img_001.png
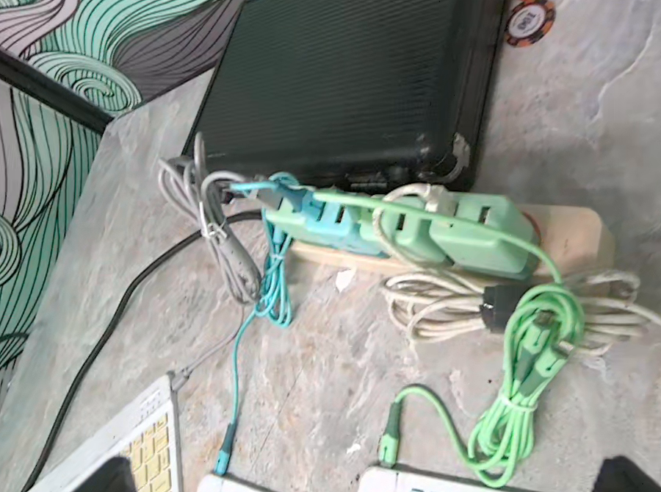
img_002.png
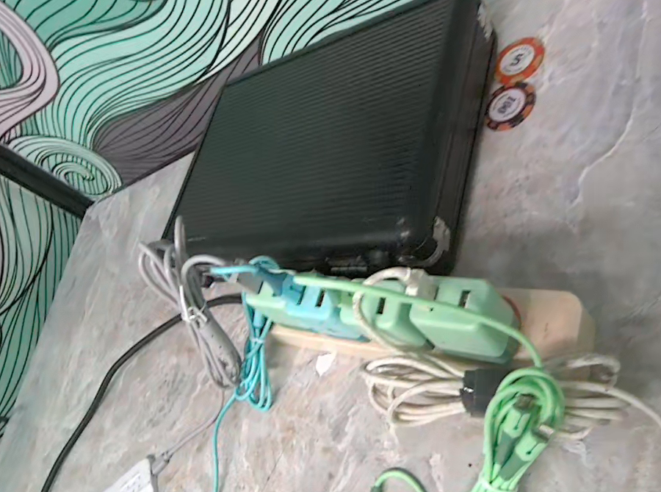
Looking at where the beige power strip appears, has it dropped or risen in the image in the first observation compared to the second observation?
Risen
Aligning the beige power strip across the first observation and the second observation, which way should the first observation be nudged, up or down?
Down
